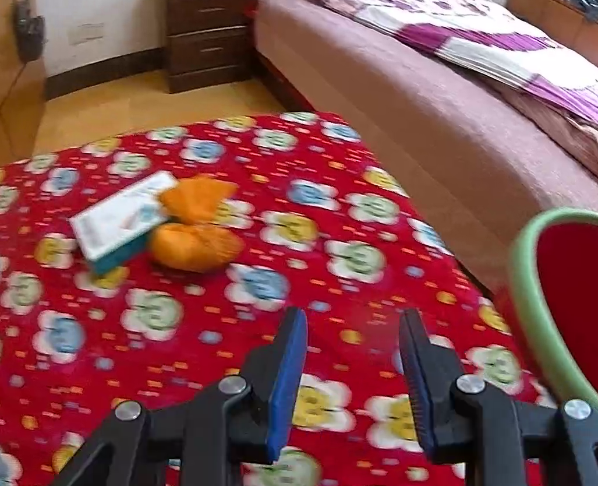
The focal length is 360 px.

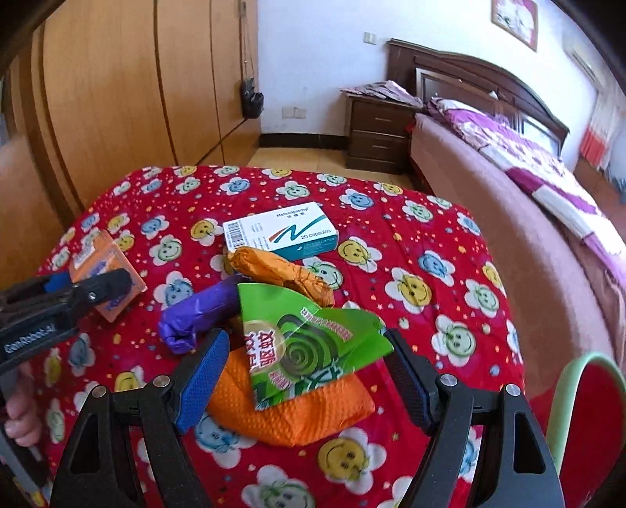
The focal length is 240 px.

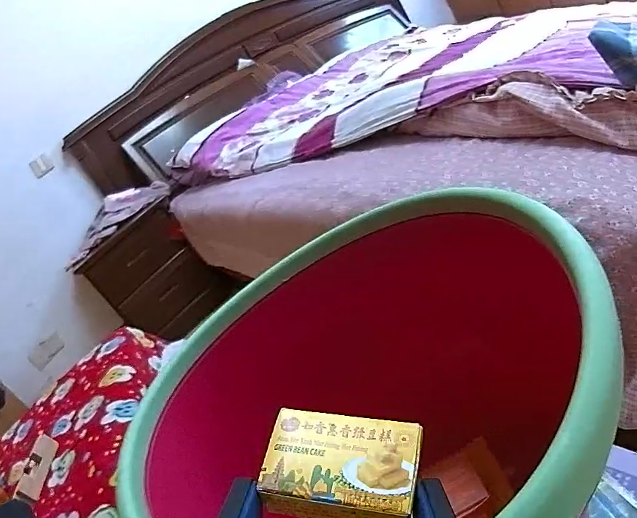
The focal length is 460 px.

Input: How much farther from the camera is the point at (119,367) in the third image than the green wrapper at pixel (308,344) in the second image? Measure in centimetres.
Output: 27.7
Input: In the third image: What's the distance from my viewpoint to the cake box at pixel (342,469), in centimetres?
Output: 10.6
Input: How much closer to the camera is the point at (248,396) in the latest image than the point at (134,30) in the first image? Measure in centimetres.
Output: 113.4
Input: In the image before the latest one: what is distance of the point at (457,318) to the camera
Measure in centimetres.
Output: 15.8
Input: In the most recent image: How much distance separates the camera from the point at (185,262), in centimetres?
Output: 177.2
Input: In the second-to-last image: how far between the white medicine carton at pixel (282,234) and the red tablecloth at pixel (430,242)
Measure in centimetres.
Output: 14.4
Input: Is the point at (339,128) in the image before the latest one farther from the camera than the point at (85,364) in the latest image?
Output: yes
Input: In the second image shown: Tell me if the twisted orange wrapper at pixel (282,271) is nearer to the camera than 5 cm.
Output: no
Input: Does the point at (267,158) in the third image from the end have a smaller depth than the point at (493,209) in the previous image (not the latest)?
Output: yes
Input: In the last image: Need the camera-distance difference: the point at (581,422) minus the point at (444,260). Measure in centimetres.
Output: -15.5
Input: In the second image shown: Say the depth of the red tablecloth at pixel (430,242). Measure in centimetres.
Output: 21.7
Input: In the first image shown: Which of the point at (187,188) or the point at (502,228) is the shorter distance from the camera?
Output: point at (187,188)
